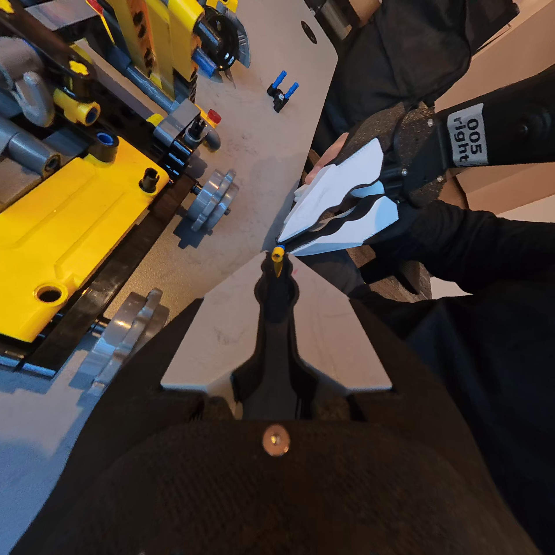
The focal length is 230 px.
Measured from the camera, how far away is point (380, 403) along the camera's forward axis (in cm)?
6.1

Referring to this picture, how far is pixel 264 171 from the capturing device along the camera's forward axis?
0.200 meters

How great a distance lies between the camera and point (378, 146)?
166mm

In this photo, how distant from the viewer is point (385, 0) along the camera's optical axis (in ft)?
2.244

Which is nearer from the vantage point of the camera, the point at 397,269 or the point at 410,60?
the point at 397,269

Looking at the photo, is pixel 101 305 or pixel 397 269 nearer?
pixel 101 305

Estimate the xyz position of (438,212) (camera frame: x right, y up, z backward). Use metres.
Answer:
(0.241, 0.096, -0.349)

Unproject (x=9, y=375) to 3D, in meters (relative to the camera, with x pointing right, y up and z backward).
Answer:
(-0.092, -0.034, -0.081)

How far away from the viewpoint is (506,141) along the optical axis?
14.4 centimetres

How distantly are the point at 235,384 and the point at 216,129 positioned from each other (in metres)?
0.183

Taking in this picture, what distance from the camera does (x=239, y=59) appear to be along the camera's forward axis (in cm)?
19.1

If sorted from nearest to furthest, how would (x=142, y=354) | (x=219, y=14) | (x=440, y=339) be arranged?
(x=142, y=354) < (x=219, y=14) < (x=440, y=339)

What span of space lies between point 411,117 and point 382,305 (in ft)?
0.770

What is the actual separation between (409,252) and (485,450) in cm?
27.5

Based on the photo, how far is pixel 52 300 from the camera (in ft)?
0.224

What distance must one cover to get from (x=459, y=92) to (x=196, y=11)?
6315 mm

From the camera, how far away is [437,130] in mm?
181
